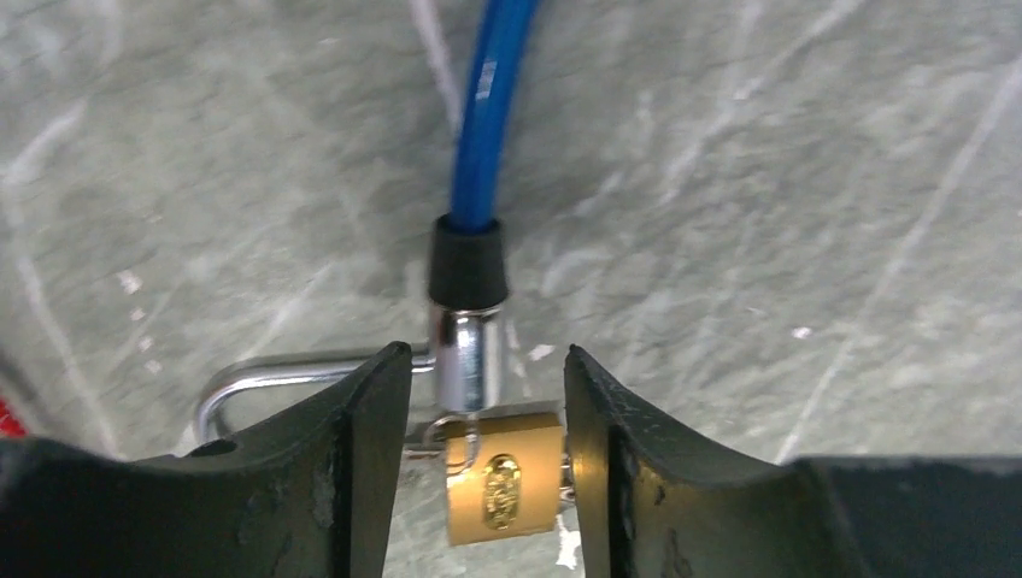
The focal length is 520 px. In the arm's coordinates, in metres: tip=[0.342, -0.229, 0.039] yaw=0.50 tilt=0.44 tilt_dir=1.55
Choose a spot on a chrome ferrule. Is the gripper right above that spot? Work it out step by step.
Chrome ferrule: pixel (469, 354)
Spot straight below the gripper: (484, 341)
Gap right in the image ≈ -0.005 m
Gap up in the image ≈ -0.004 m
Image right, in the arm's axes = (cos(yaw), sin(yaw)) = (cos(0.50), sin(0.50)) = (0.878, 0.479)
Image up, in the arm's axes = (-sin(yaw), cos(yaw)) = (-0.479, 0.878)
Move = gap right × image right + gap up × image up = -0.005 × (0.878, 0.479) + (-0.004) × (-0.479, 0.878) = (-0.002, -0.006) m
New position = tip + move = (0.342, -0.229) + (-0.002, -0.006) = (0.340, -0.235) m
Distance to move = √((-0.002)² + (-0.006)²) = 0.006 m
Lined up (within 0.02 m)? 0.006 < 0.02, so yes
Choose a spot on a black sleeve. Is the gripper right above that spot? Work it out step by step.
Black sleeve: pixel (470, 265)
Spot straight below the gripper: (484, 341)
Gap right in the image ≈ -0.004 m
Gap up in the image ≈ 0.025 m
Image right, in the arm's axes = (cos(yaw), sin(yaw)) = (cos(0.50), sin(0.50)) = (0.878, 0.479)
Image up, in the arm's axes = (-sin(yaw), cos(yaw)) = (-0.479, 0.878)
Move = gap right × image right + gap up × image up = -0.004 × (0.878, 0.479) + 0.025 × (-0.479, 0.878) = (-0.015, 0.020) m
New position = tip + move = (0.342, -0.229) + (-0.015, 0.020) = (0.327, -0.209) m
Distance to move = √((-0.015)² + 0.020²) = 0.025 m
Lined up (within 0.02 m)? 0.025 ≥ 0.02, so no
